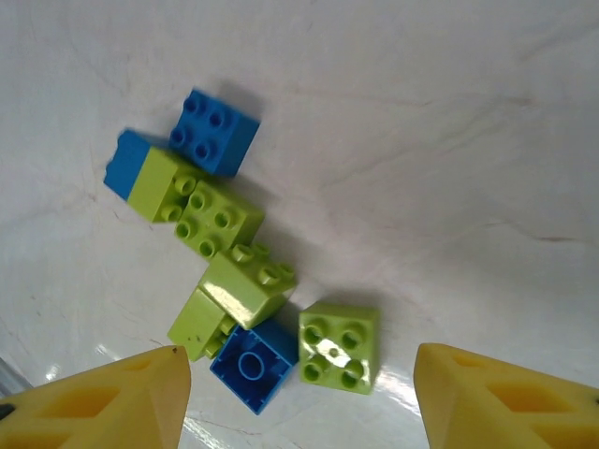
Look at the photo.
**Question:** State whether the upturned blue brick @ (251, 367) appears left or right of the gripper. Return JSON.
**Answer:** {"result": "left"}

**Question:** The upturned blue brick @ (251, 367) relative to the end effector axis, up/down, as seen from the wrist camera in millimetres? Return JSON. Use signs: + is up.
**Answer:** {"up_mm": -61}

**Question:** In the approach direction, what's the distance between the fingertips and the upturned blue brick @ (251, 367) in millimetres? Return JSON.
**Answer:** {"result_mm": 56}

